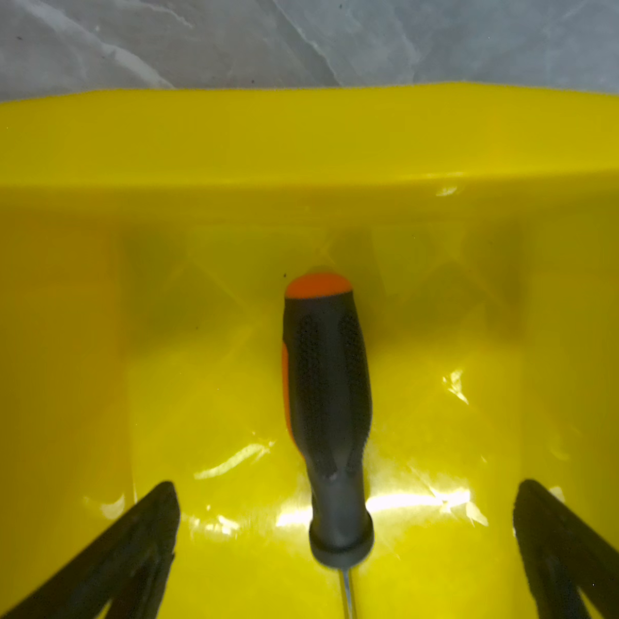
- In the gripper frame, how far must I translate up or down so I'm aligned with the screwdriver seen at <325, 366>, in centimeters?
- It's 2.2 centimeters up in the gripper's frame.
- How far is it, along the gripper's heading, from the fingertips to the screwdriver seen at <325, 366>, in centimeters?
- 2.8 centimeters ahead.
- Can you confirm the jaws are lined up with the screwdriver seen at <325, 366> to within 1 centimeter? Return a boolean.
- false
